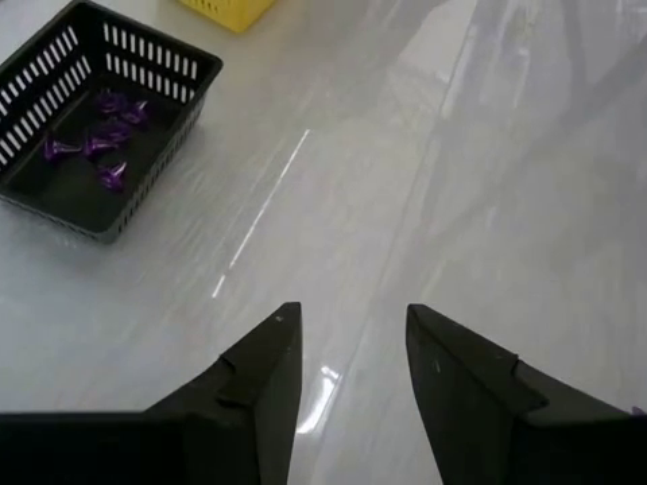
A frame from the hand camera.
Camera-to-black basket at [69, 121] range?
About 312 millimetres.

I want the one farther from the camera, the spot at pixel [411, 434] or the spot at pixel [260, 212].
The spot at pixel [260, 212] is further away.

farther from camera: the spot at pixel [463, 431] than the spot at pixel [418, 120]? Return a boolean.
False

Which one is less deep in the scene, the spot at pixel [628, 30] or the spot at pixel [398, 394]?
The spot at pixel [398, 394] sits closer.

